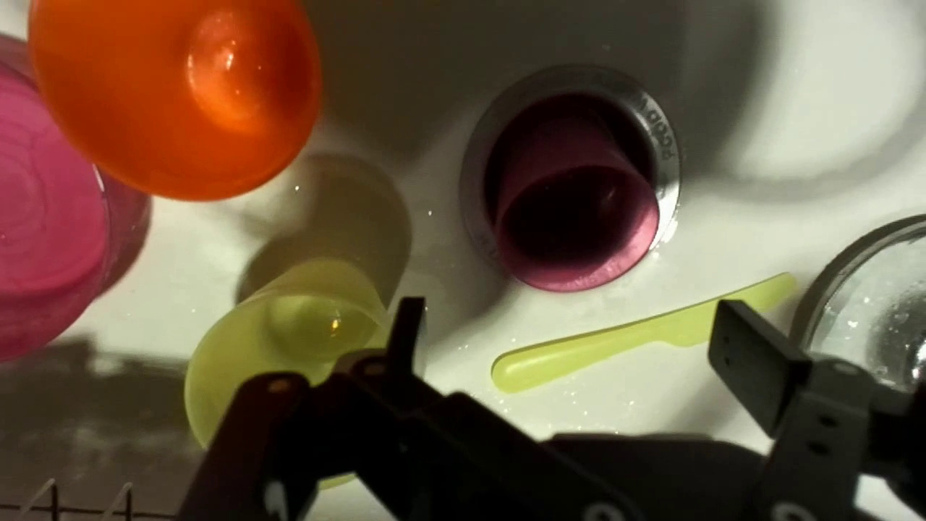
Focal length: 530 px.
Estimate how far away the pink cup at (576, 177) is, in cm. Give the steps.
Physical span ≈ 9.4 cm
Edges: (576, 103), (576, 290)
Span in pixels = 290 - 103 = 187 px
Depth = focal length × physical span / span in pixels = 530 × 9.4 / 187 = 26.6 cm
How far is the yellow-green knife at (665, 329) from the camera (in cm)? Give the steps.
Physical span ≈ 17.1 cm
Edges: (492, 379), (791, 294)
Span in pixels = √((791 - 492)² + (379 - 294)²) = 311 px
Depth = focal length × physical span / span in pixels = 530 × 17.1 / 311 = 29.1 cm
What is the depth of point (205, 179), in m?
0.165
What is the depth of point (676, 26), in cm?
24.8
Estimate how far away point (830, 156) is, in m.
0.275
